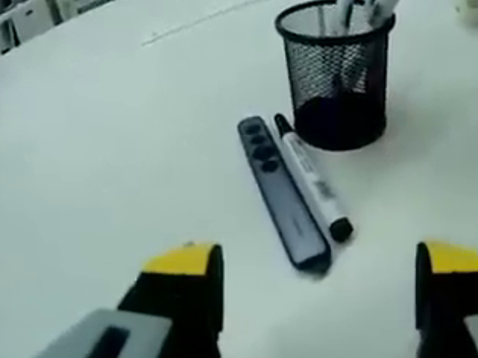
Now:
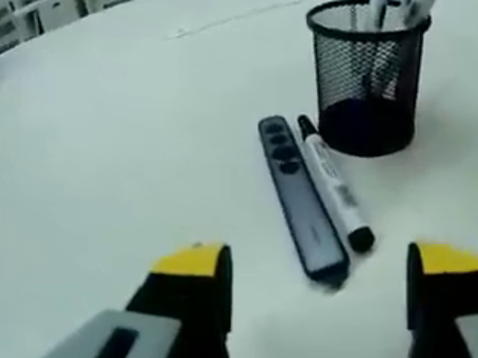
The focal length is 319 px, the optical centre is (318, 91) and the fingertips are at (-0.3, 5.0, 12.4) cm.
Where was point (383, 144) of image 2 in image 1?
[356, 138]
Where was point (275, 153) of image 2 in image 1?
[255, 154]
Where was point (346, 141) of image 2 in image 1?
[321, 136]
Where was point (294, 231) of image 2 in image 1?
[278, 225]
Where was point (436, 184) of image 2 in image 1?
[410, 174]
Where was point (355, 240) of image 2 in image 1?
[335, 231]
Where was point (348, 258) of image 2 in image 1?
[329, 248]
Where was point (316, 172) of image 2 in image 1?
[295, 169]
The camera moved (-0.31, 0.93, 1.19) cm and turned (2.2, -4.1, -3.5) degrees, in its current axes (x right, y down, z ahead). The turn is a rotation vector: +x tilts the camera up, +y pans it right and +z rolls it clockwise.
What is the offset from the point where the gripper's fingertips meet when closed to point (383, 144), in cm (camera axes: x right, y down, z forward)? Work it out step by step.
Match in image 1: (356, 138)
Lens distortion: small
Without the rotation = (356, 138) rotated by (-2.2, 4.1, 3.5) degrees = (376, 154)
Disparity in y = 154 - 144 = 10 px
Pixels from centre = 154 - 91 = 63 px
Depth = (focal length * move down - pixels from centre * move ahead) / disparity = (319 * 0.93 - 63 * 1.19) / 10 = (296.67 - 74.97) / 10 = 221.7 / 10 = 22.2 cm
Right of the camera = (x - centre x) * depth / focal length = (383 - 318) * 22.2 / 319 = 4.5 cm
Down from the camera = (y - centre y) * depth / focal length = (144 - 91) * 22.2 / 319 = 3.7 cm
From the fingertips = (right, down, depth) - fingertips = (4.5, 3.7, 22.2) - (-0.3, 5.0, 12.4) = (4.8, -1.3, 9.8) cm
Would closing now pinch that exact spot? no
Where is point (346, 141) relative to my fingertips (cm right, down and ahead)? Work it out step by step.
Match in image 1: (321, 136)
Lens distortion: too large to triangulate
Estimated depth: about 23.2 cm
Right of the camera = (x - centre x) * depth / focal length = (346 - 318) * 23.2 / 319 = 2.0 cm
Down from the camera = (y - centre y) * depth / focal length = (141 - 91) * 23.2 / 319 = 3.6 cm
From the fingertips = (right, down, depth) - fingertips = (2.0, 3.6, 23.2) - (-0.3, 5.0, 12.4) = (2.3, -1.4, 10.8) cm
Would closing now pinch that exact spot? no
